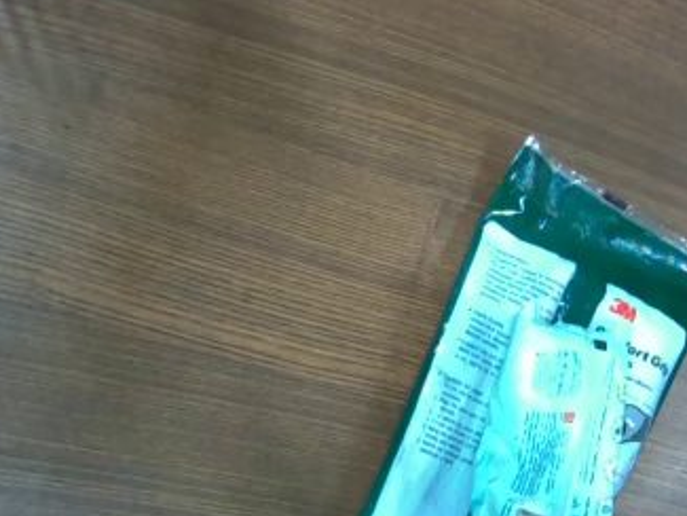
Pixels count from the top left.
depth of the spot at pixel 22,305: 282 millimetres
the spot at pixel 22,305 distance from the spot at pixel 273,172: 121 millimetres
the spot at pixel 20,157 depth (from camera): 285 millimetres
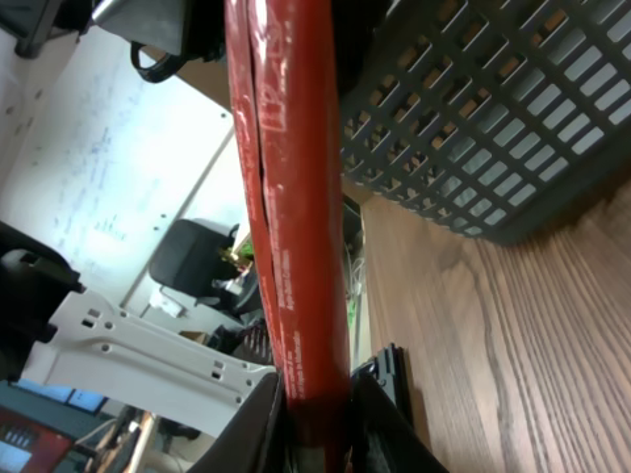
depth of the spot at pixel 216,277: 2794 millimetres
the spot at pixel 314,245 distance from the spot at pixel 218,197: 2687 millimetres
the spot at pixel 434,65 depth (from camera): 328 millimetres
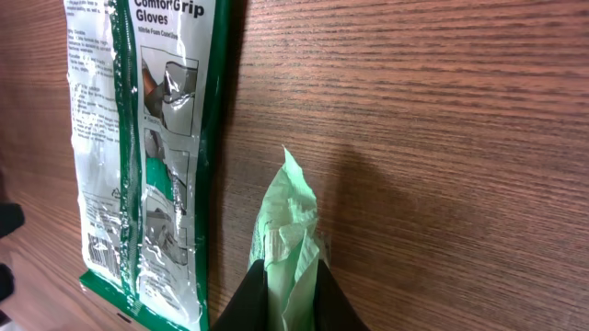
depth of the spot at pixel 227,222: 179 millimetres
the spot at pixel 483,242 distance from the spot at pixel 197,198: 138 millimetres
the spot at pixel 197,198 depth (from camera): 168 millimetres
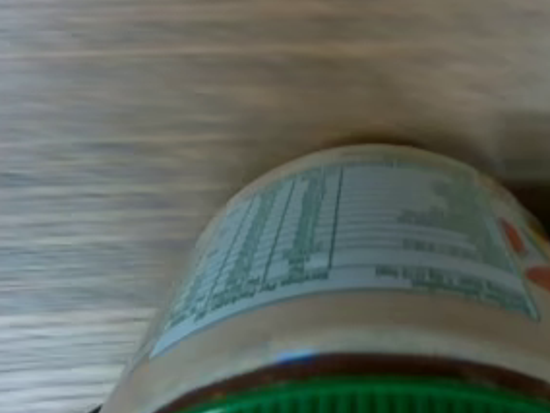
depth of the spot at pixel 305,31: 99 millimetres
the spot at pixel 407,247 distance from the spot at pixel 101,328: 69 millimetres
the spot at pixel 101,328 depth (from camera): 123 millimetres
